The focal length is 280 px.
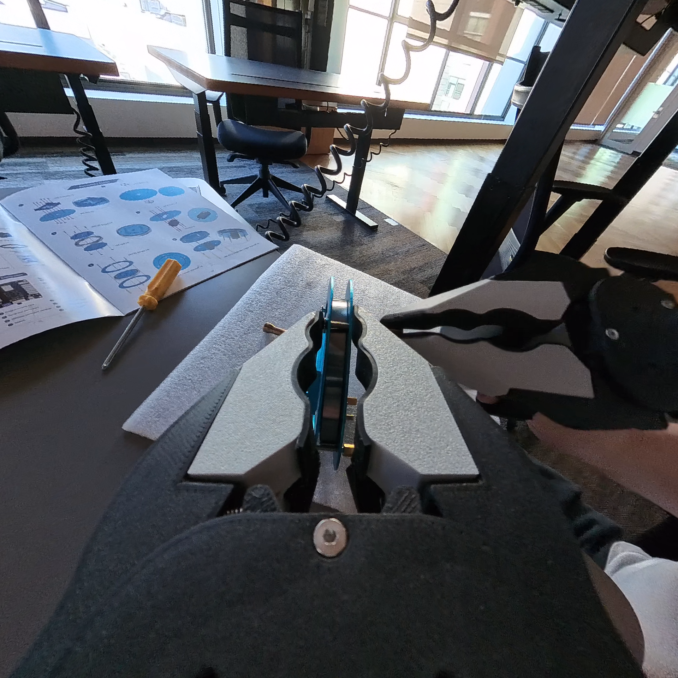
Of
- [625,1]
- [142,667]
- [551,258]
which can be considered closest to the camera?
[142,667]

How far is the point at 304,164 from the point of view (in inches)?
114.38

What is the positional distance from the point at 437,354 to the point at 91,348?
282 millimetres

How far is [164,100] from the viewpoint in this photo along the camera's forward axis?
8.035ft

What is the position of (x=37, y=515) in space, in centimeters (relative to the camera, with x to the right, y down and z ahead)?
(-17.4, 10.2, 16.4)

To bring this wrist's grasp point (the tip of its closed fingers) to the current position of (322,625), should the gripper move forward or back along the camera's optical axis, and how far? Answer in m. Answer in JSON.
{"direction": "back", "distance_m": 0.112}

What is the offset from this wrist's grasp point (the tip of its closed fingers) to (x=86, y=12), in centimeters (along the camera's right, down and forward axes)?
(-182.9, -235.3, 191.0)

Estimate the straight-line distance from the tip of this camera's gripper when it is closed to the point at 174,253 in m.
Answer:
0.299

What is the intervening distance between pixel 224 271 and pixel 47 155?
287.1 cm

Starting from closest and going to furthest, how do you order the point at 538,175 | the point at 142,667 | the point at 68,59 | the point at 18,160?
the point at 142,667, the point at 538,175, the point at 68,59, the point at 18,160

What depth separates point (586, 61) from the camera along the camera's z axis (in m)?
0.364

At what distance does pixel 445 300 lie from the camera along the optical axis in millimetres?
147

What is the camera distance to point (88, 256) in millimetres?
318

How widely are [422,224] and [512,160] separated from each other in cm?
201.0

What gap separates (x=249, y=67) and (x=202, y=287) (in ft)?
5.195

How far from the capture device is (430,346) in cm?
14.1

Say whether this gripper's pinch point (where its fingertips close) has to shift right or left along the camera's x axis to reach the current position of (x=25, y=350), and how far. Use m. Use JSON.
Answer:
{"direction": "left", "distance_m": 0.256}

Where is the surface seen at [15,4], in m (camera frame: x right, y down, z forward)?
(-2.133, -2.208, 1.877)

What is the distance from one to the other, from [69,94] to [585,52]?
324.5 centimetres

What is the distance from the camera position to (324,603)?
4.3cm

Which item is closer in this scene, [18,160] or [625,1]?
[625,1]

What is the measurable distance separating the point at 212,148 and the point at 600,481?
2.141 meters

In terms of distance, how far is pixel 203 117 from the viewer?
1.281 metres

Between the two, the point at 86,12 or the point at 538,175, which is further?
the point at 86,12

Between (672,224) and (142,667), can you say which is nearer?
(142,667)

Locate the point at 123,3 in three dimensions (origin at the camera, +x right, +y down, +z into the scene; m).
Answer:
(-1.613, -2.515, 2.131)

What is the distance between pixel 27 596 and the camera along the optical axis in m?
0.142
